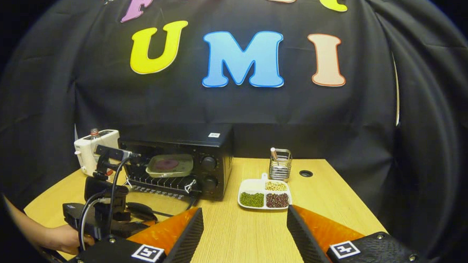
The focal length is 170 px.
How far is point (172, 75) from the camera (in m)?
0.71
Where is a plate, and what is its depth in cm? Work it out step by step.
Location: (253, 186)
Endpoints: (238, 191), (290, 191)
Size in pixels = 290 − 238 = 52 px
Physical size ≈ 16.5 cm
Distance from the camera = focal length × physical size / size in pixels = 170 × 16.5 / 52 = 53.9 cm
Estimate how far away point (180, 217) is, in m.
0.12
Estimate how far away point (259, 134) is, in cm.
76.7
